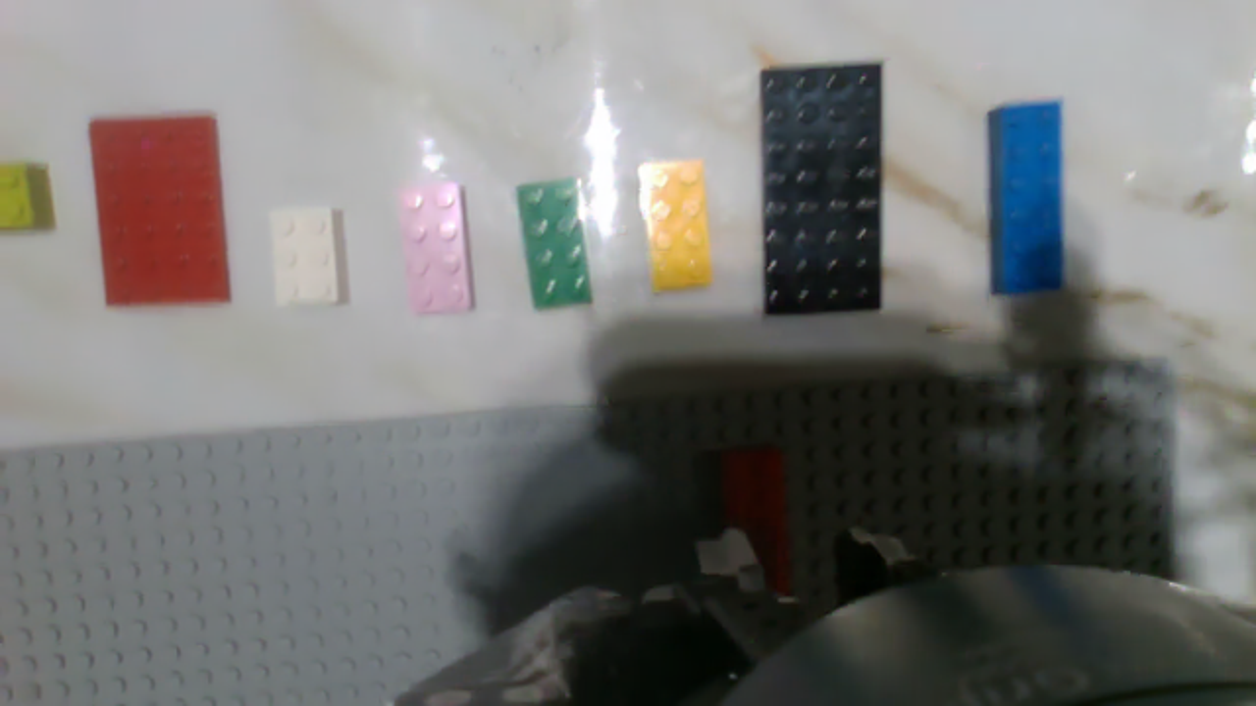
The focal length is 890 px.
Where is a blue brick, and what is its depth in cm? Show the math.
Position in the image: (1027, 195)
Edges: (1024, 105), (1027, 291)
Apparent span = sqrt((1027 - 1024)^2 + (291 - 105)^2) = 186 px
True span ≈ 4.8 cm
Distance from the camera = focal length * true span / apparent span = 890 * 4.8 / 186 = 23.0 cm
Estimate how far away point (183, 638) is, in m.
0.247
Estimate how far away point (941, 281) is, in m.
0.244
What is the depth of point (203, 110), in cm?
23.2
